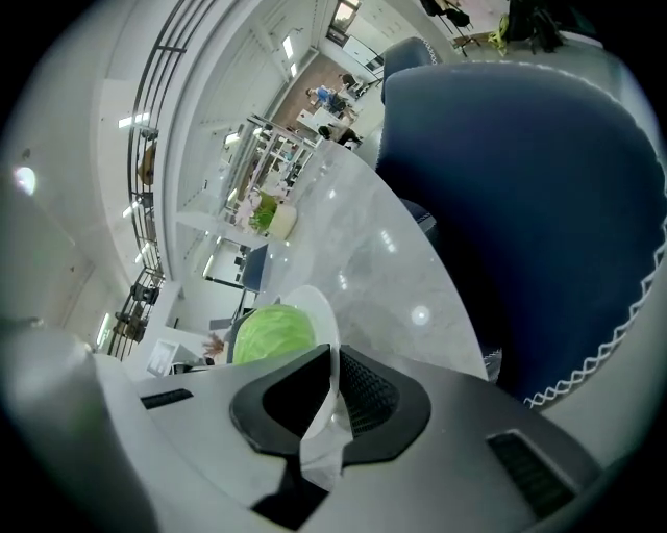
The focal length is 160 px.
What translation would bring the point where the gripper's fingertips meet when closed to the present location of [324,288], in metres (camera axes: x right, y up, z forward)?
(-0.009, 0.023, 0.145)

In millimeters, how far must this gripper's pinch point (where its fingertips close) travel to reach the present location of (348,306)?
96

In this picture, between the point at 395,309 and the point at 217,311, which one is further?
the point at 217,311

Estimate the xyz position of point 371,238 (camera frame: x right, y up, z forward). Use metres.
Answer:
(0.047, 0.040, 0.197)

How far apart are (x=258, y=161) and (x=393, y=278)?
110.24 inches

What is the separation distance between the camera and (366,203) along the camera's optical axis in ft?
0.74

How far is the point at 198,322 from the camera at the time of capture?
395.6 cm

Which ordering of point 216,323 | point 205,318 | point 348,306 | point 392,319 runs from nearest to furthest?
1. point 392,319
2. point 348,306
3. point 216,323
4. point 205,318

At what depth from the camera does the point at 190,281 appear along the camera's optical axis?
445.0 cm

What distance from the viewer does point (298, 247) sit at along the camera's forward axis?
1.365ft

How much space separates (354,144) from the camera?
2.80 metres

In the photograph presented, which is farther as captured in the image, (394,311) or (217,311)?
(217,311)

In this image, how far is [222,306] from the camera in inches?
189.76

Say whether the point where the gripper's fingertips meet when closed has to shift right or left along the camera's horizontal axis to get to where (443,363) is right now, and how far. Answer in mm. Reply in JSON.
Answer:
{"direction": "right", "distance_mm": 90}

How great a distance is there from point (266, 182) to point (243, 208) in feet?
7.48

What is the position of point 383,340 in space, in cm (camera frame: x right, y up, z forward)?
(4.8, -7.0, 14.5)

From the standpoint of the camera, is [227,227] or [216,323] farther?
[227,227]

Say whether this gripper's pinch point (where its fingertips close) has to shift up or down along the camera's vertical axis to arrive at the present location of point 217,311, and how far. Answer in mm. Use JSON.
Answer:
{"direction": "down", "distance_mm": 1385}

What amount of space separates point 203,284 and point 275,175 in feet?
16.63

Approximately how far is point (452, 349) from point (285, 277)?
41.3cm

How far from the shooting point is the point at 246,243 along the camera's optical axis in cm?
290.8

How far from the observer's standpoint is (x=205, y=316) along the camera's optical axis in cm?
421.2

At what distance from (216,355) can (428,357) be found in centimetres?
154.0

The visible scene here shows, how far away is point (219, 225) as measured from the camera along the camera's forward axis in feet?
8.57

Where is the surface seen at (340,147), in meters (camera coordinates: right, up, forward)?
(0.017, 0.389, 0.423)

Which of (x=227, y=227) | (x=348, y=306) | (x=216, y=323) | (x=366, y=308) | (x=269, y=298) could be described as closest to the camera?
(x=366, y=308)

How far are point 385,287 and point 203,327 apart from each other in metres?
5.95
